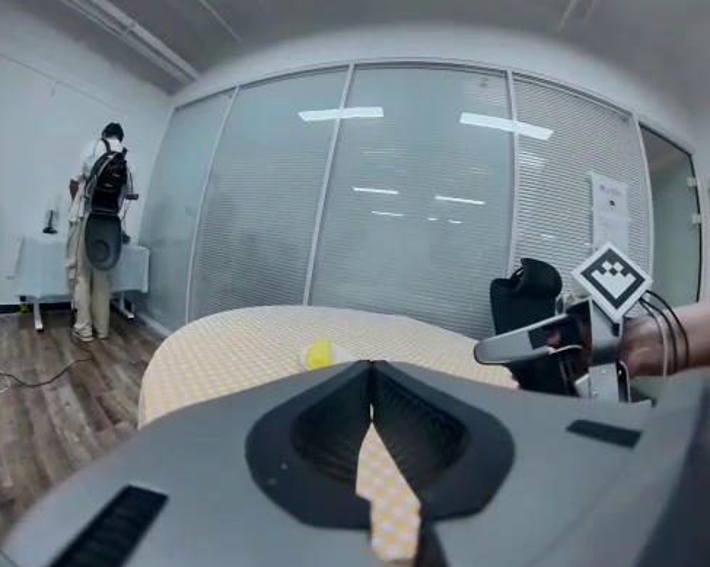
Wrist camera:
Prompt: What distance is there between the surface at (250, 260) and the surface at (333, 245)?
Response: 2.0ft

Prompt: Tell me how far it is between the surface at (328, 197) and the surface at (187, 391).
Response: 3.9ft

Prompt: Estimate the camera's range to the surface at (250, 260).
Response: 4.6ft

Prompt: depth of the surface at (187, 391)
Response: 1.0ft

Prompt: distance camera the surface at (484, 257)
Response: 3.4ft

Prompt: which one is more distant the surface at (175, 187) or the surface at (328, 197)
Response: the surface at (175, 187)

